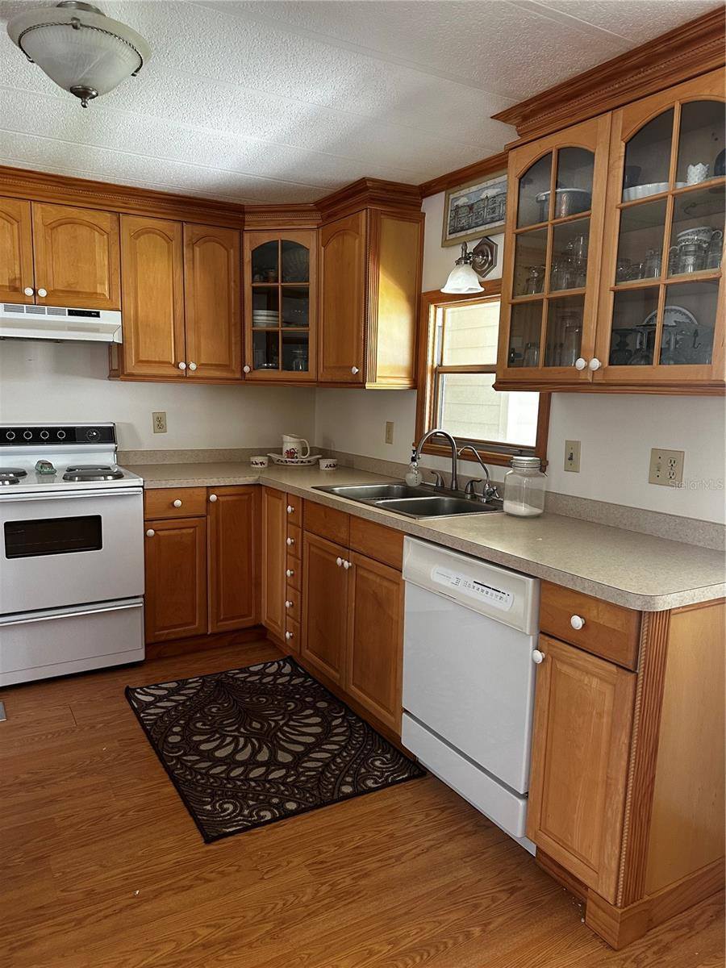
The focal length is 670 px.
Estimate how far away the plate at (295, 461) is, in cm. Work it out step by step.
Endpoints: (269, 459), (319, 460)
Actual size ~ 29.2 cm
Apparent size = sqrt((319 - 269)**2 + (460 - 459)**2) = 50 px
Depth = focal length * actual size / apparent size = 670 * 29.2 / 50 = 391.3 cm
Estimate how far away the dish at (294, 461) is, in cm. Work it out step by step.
Endpoints: (267, 456), (320, 457)
Actual size ~ 31.4 cm
Apparent size = sqrt((320 - 267)**2 + (457 - 456)**2) = 53 px
Depth = focal length * actual size / apparent size = 670 * 31.4 / 53 = 396.9 cm
